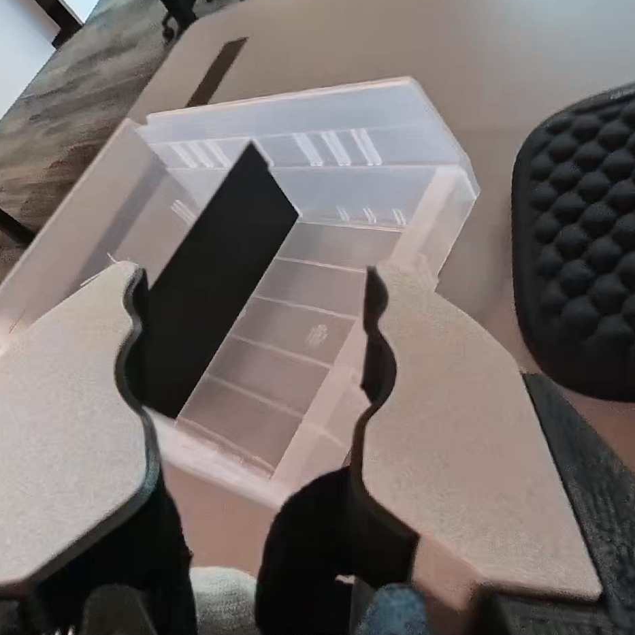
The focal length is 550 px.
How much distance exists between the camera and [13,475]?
70 mm

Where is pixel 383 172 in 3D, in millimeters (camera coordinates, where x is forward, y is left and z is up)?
(336, -38, 88)

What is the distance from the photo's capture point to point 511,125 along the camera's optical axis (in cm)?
37.0

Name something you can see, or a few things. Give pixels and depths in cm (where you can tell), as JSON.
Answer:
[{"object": "clear plastic bin", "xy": [313, 163]}, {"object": "black divider", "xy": [222, 256], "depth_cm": 37.5}]

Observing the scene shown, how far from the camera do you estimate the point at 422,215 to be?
0.294 m

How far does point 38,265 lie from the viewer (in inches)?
16.65

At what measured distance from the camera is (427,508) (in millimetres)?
72

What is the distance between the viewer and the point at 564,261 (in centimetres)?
27.8

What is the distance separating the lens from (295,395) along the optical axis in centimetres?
33.7

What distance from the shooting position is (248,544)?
0.298 meters

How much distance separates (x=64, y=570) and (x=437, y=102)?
42.3 centimetres

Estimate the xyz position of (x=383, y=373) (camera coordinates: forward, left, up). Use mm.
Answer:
(97, -11, -10)
